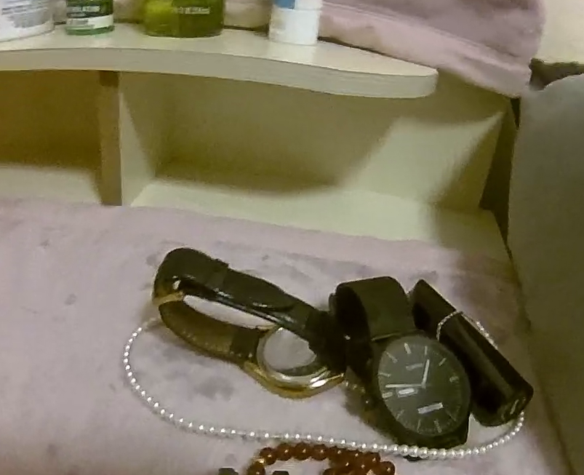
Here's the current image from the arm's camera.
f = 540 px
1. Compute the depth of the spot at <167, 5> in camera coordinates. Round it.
The depth is 0.28 m.
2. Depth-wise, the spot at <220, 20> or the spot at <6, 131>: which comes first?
Pretty sure it's the spot at <220, 20>.
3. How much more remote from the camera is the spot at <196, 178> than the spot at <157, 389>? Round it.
Roughly 0.17 m farther from the camera.
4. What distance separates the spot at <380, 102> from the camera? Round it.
The depth is 0.35 m.
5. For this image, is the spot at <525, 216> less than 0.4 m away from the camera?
Yes.
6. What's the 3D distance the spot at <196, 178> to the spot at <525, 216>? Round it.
Approximately 0.21 m.
